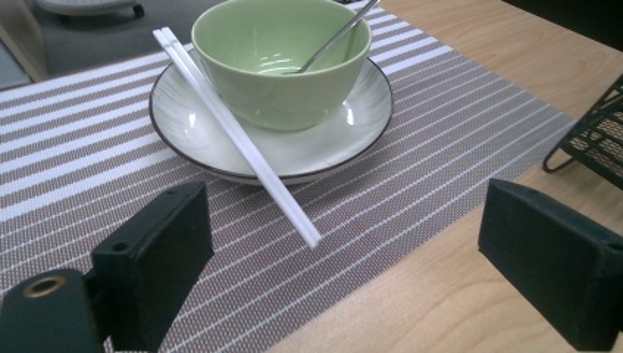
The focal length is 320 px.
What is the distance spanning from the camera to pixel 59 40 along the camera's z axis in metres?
1.421

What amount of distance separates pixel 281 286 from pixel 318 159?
0.091m

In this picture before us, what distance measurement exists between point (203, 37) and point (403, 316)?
0.716 feet

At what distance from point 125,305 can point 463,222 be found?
20.0 cm

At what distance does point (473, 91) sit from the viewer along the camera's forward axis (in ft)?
0.993

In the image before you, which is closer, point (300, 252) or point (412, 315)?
point (412, 315)

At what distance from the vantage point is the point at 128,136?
9.78 inches

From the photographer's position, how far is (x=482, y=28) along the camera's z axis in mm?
387

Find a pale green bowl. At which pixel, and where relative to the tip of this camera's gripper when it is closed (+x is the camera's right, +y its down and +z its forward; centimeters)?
(284,62), offset (-3.3, -10.5, 15.8)

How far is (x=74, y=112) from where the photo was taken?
26.3 cm

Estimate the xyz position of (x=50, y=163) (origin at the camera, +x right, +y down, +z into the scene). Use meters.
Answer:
(-0.189, -0.009, 0.228)

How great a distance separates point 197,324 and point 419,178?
0.170 m

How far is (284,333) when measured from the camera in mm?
163

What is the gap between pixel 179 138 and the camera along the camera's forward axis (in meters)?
0.222

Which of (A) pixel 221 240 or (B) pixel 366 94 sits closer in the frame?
(A) pixel 221 240

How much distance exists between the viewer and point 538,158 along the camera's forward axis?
0.249 metres

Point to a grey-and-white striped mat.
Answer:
(88, 155)

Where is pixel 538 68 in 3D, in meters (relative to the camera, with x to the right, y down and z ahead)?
(0.239, -0.114, 0.334)

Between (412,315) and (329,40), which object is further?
(329,40)
